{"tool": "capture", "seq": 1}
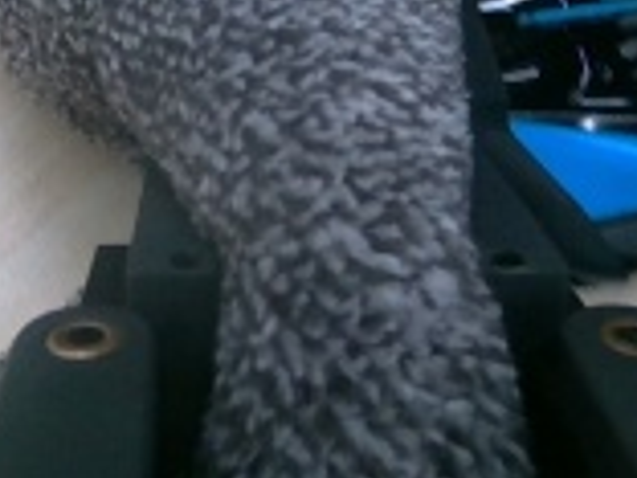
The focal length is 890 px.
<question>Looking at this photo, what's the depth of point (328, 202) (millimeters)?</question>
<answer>~73mm</answer>
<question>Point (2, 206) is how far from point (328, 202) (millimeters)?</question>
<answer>~64mm</answer>
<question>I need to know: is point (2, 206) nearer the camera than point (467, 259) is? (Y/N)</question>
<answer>N</answer>
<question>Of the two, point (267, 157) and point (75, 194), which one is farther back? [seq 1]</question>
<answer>Point (75, 194)</answer>
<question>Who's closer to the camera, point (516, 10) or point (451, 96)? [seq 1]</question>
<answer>Point (451, 96)</answer>
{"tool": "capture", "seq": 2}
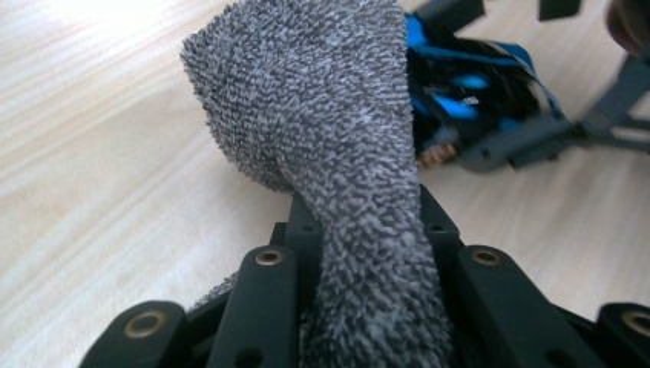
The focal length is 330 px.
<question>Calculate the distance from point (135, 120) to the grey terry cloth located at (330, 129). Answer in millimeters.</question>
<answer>~124mm</answer>
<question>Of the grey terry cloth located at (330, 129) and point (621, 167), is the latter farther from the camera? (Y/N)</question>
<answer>Y</answer>
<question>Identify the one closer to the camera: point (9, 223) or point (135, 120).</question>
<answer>Point (9, 223)</answer>
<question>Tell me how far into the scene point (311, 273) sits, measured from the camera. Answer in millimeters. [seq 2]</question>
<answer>~78mm</answer>
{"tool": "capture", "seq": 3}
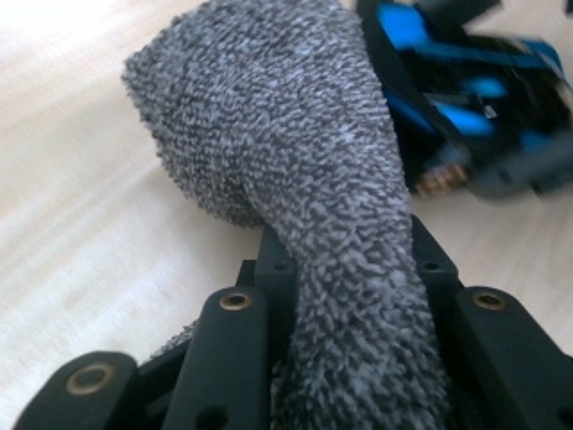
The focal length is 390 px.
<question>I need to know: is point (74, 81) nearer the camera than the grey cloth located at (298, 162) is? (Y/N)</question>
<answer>N</answer>
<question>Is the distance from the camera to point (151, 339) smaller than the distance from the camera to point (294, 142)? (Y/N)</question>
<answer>N</answer>
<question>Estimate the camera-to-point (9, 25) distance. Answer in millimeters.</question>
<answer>~163mm</answer>
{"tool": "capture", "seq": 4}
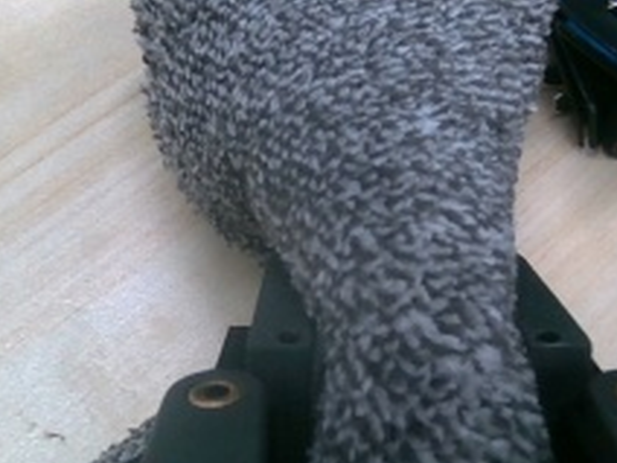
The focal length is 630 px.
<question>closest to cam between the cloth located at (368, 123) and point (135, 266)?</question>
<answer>The cloth located at (368, 123)</answer>
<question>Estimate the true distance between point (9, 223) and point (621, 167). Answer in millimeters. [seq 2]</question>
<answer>~330mm</answer>
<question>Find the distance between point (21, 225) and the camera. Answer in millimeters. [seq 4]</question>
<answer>~126mm</answer>
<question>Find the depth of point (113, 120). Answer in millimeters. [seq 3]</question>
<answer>~156mm</answer>
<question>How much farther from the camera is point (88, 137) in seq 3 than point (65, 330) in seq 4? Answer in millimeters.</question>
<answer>32mm</answer>
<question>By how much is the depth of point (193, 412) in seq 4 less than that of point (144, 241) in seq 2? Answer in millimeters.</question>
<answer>73mm</answer>
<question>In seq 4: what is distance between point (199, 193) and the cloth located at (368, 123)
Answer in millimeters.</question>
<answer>~30mm</answer>
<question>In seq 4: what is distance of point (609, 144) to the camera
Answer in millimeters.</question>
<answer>~149mm</answer>
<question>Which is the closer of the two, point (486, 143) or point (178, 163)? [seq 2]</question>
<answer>Point (486, 143)</answer>
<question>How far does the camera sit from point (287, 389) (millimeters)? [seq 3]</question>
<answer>~68mm</answer>
